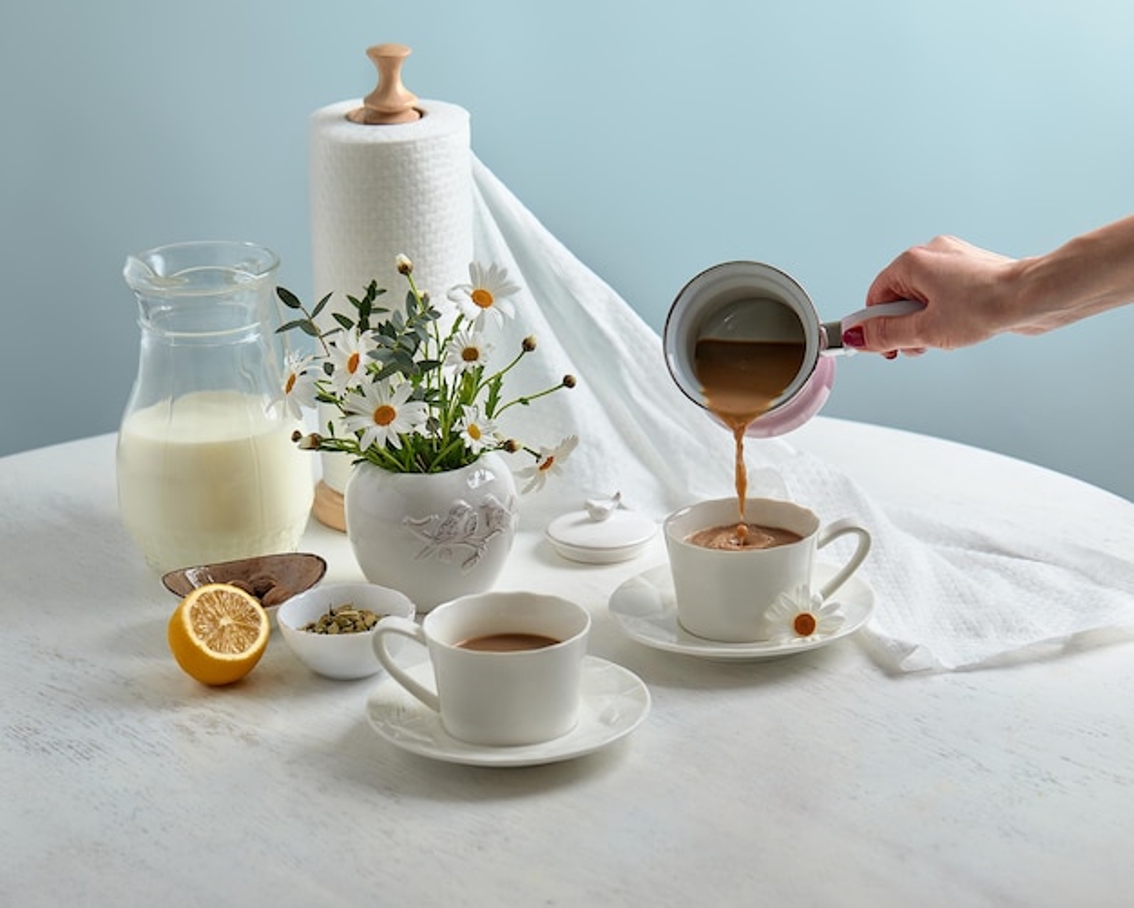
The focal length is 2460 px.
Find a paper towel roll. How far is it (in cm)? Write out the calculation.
Position in the image: (390, 209)
Edge pixels: (332, 488), (419, 100)
Span in the image = √((419 - 332)² + (488 - 100)²) = 398 px
True span ≈ 26.4 cm
Depth = focal length · true span / span in the image = 2460 · 26.4 / 398 = 163.2 cm
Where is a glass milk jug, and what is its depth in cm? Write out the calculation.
Position in the image: (209, 410)
Edge pixels: (201, 243), (212, 562)
Span in the image = √((212 - 201)² + (562 - 243)²) = 319 px
True span ≈ 20.3 cm
Depth = focal length · true span / span in the image = 2460 · 20.3 / 319 = 156.5 cm
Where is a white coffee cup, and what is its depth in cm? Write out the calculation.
Position in the image: (497, 675)
Edge pixels: (375, 651), (580, 676)
Span in the image = √((580 - 375)² + (676 - 651)²) = 207 px
True span ≈ 11.3 cm
Depth = focal length · true span / span in the image = 2460 · 11.3 / 207 = 134.3 cm
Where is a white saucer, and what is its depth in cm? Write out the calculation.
Position in the image: (587, 736)
Edge pixels: (377, 729), (649, 711)
Span in the image = √((649 - 377)² + (729 - 711)²) = 273 px
True span ≈ 15.2 cm
Depth = focal length · true span / span in the image = 2460 · 15.2 / 273 = 137.0 cm
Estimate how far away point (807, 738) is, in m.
1.368
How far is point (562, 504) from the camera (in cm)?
171.1
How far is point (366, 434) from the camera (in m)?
1.492
